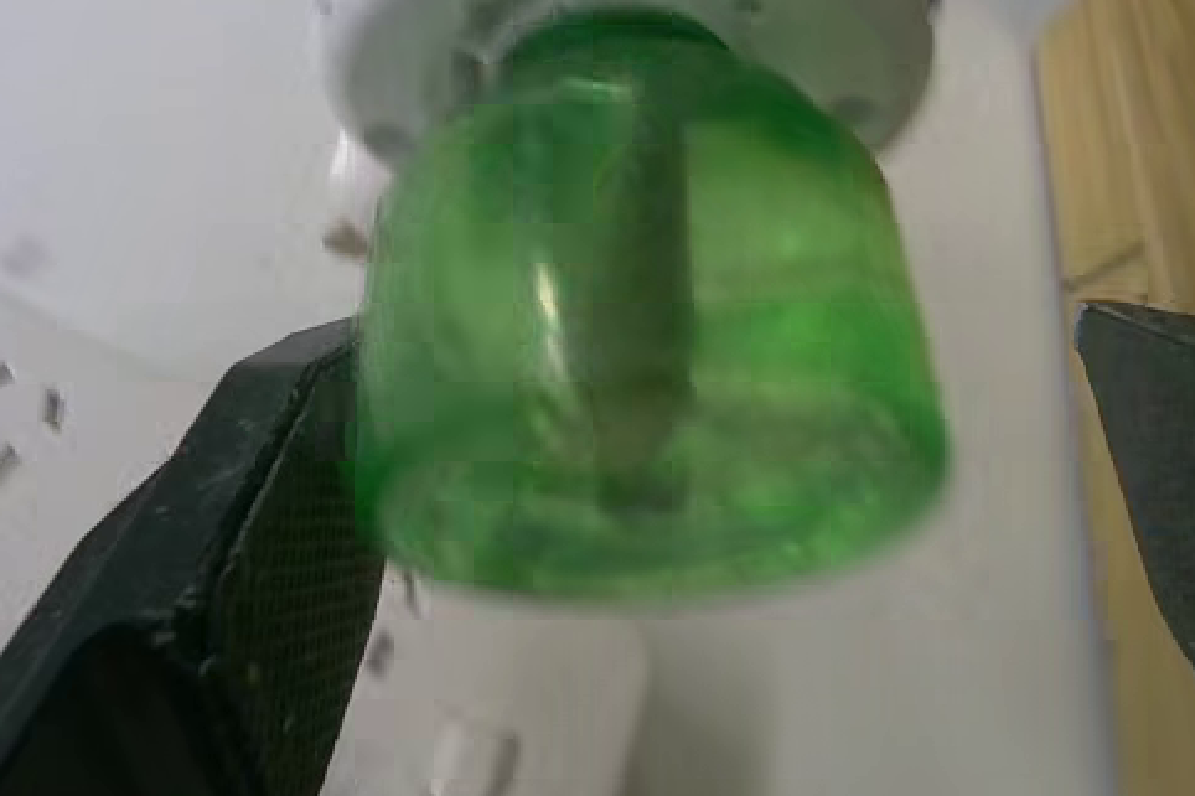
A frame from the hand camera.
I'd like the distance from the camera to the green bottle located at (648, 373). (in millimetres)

65 millimetres.

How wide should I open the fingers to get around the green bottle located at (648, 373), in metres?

0.042 metres.

